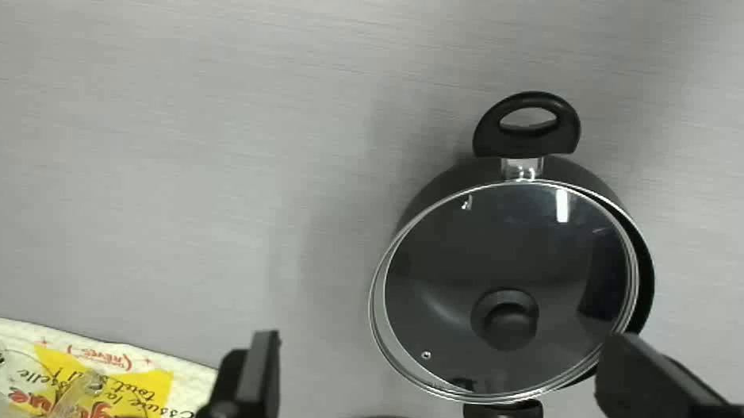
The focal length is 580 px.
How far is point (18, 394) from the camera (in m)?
0.946
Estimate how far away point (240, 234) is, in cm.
70.5
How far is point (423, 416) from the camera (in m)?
0.807
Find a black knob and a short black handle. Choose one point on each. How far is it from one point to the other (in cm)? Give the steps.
Black knob: pixel (510, 321), depth ≈ 51.2 cm
Short black handle: pixel (524, 143), depth ≈ 47.2 cm
Difference across the image ≈ 14.7 cm
Depth difference = 51.2 − 47.2 = 4.0 cm
Distance = √(difference across the image² + depth difference²) = √(14.7² + 4.0²) = 15.2 cm
